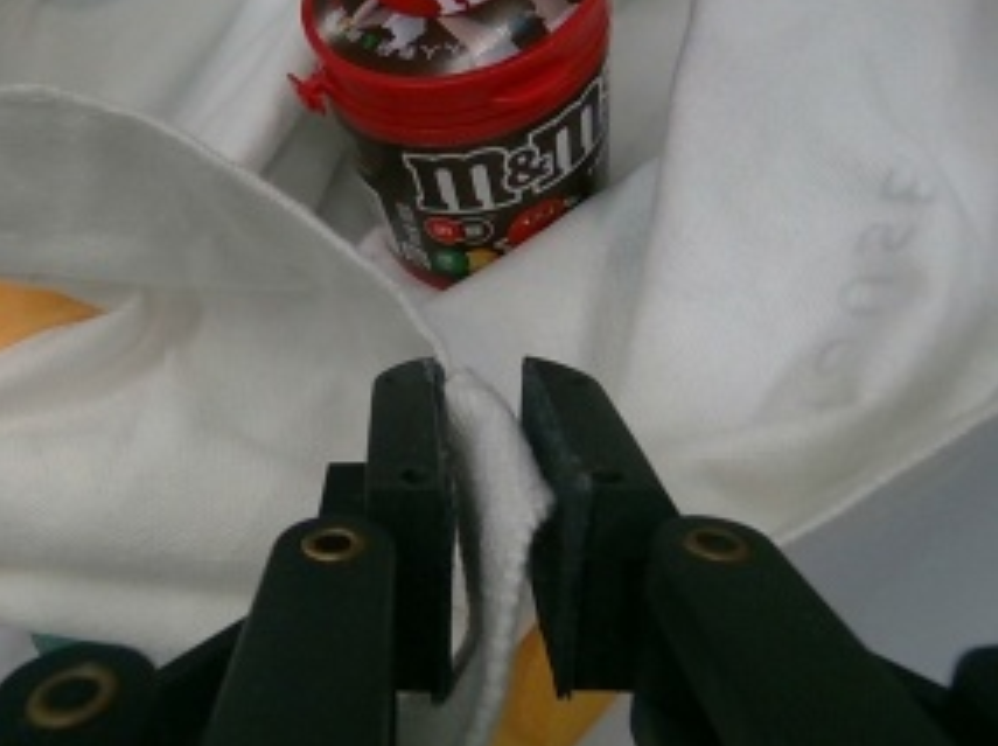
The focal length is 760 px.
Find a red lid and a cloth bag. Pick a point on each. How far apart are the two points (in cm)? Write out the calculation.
Red lid: pixel (456, 43), depth ≈ 14.4 cm
Cloth bag: pixel (849, 257), depth ≈ 12.3 cm
Offset in the image plane ≈ 7.6 cm
Depth offset = 14.4 - 12.3 = 2.1 cm
Total distance = √(offset in the image plane² + depth offset²) = √(7.6² + 2.1²) = 7.9 cm
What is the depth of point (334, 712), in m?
0.05
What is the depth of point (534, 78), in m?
0.14
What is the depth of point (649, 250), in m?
0.14
